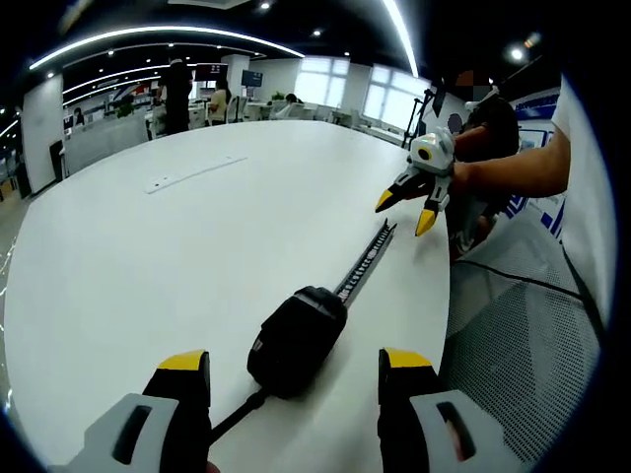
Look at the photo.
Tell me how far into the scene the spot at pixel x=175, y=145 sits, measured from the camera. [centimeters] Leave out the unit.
60.6
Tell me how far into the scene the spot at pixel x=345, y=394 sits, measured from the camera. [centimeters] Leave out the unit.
15.4
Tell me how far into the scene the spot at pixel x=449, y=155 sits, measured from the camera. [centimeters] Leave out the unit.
27.0
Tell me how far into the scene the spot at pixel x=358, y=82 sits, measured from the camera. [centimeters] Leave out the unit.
413.7
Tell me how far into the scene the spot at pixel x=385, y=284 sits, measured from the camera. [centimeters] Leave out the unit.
26.0
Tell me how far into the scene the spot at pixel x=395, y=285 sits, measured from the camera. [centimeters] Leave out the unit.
26.1
